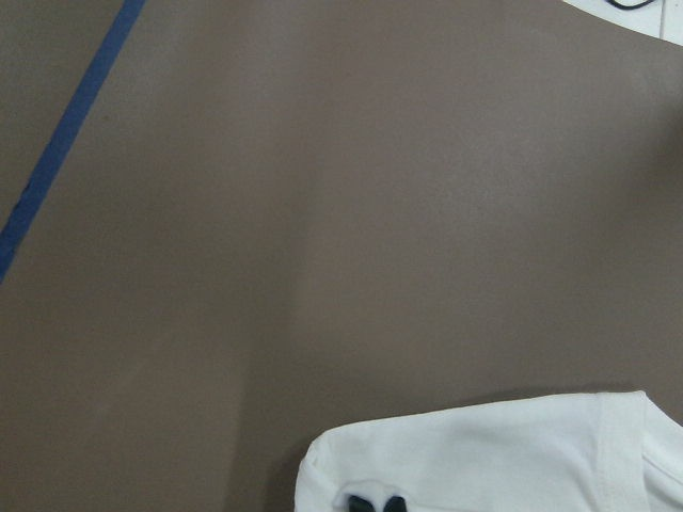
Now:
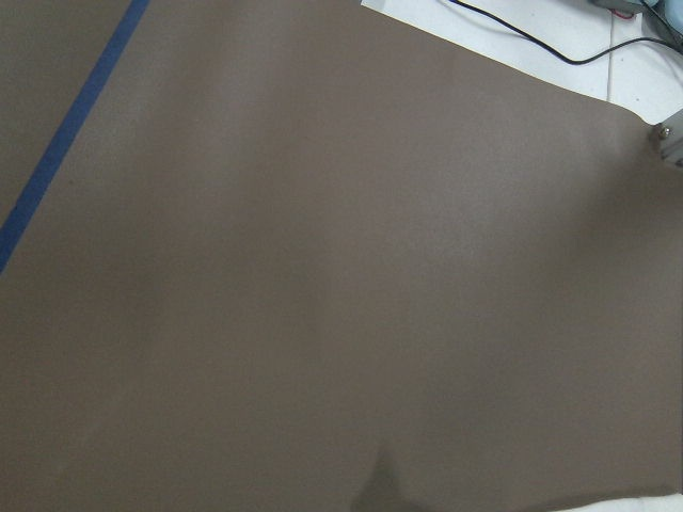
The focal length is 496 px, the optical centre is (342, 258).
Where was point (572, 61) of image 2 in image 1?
[622, 6]
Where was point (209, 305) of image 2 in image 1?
[251, 248]
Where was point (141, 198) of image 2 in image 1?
[178, 136]
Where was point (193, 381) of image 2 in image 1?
[236, 324]
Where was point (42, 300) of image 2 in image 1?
[80, 238]
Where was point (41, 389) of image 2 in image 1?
[82, 329]
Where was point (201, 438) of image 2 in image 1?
[244, 382]
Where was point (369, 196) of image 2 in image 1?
[416, 138]
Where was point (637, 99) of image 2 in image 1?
out of view
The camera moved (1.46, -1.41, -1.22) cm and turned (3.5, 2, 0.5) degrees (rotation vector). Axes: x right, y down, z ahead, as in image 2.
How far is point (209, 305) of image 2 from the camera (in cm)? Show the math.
Match in image 1: (251, 248)
Lens distortion: small
Corrected for the turn = (251, 248) rotated by (-3.5, -2, -0.5) degrees = (233, 279)
Shift in y = 279 − 305 = -26 px
Pixels from centre = 279 − 258 = 21 px
Depth = (focal length × move down − pixels from centre × move ahead) ÷ shift = (496 × (-1.41) − 21 × (-1.22)) ÷ (-26) = (-699.36 − (-25.62)) ÷ (-26) = -673.74 ÷ (-26) = 25.9 cm
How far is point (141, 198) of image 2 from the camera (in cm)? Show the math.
Match in image 1: (178, 136)
Lens distortion: small
Corrected for the turn = (178, 136) rotated by (-3.5, -2, -0.5) degrees = (160, 168)
Shift in y = 168 − 198 = -30 px
Pixels from centre = 168 − 258 = -90 px
Depth = (focal length × move down − pixels from centre × move ahead) ÷ shift = (496 × (-1.41) − (-90) × (-1.22)) ÷ (-30) = (-699.36 − 109.8) ÷ (-30) = -809.16 ÷ (-30) = 27.0 cm
